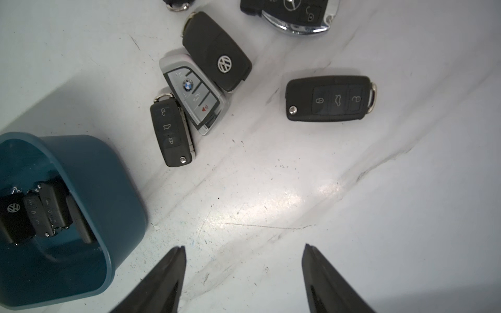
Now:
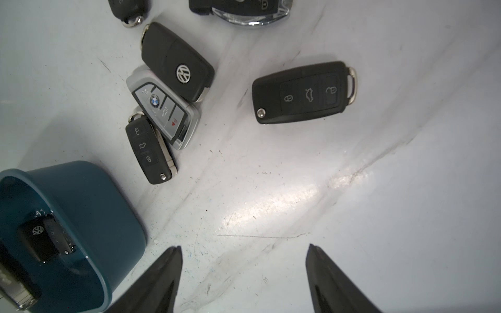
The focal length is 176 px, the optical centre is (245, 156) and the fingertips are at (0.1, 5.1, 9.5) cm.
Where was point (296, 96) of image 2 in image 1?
[326, 99]
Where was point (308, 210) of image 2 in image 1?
[317, 204]
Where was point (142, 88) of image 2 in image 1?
[176, 71]
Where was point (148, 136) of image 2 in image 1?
[175, 118]
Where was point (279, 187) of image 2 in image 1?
[293, 180]
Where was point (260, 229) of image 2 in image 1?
[270, 219]
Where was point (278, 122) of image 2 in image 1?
[305, 120]
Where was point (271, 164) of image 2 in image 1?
[290, 159]
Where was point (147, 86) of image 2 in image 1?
[182, 69]
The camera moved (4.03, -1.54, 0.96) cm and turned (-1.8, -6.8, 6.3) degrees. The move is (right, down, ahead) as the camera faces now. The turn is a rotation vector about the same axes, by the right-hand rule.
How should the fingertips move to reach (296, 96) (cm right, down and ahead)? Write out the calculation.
Match in image 1: (326, 99)
Lens distortion: small
Corrected for the turn = (326, 99) rotated by (1.8, 6.8, -6.3) degrees = (346, 79)
Parallax in x = 346 - 296 = 50 px
Pixels from centre = 346 - 245 = 101 px
Depth = (focal length × move right - pixels from centre × move ahead) / parallax = (176 × 4.03 - 101 × 0.96) / 50 = (709.28 - 96.96) / 50 = 612.32 / 50 = 12.2 cm
Right of the camera ≈ 3.6 cm
Down from the camera ≈ -3.9 cm
Offset = (right, down, depth) - fingertips = (3.6, -3.9, 12.2) - (0.1, 5.1, 9.5) = (3.5, -9.0, 2.7) cm
Is that point where the fingertips would close? no
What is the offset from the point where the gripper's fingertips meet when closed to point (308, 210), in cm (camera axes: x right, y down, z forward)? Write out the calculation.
Match in image 1: (317, 204)
Lens distortion: small
Corrected for the turn = (317, 204) rotated by (1.8, 6.8, -6.3) degrees = (347, 191)
Parallax in x = 347 - 308 = 39 px
Pixels from centre = 347 - 245 = 102 px
Depth = (focal length × move right - pixels from centre × move ahead) / parallax = (176 × 4.03 - 102 × 0.96) / 39 = (709.28 - 97.92) / 39 = 611.36 / 39 = 15.7 cm
Right of the camera ≈ 5.7 cm
Down from the camera ≈ 4.5 cm
Offset = (right, down, depth) - fingertips = (5.7, 4.5, 15.7) - (0.1, 5.1, 9.5) = (5.6, -0.6, 6.2) cm
Is that point where the fingertips would close? no
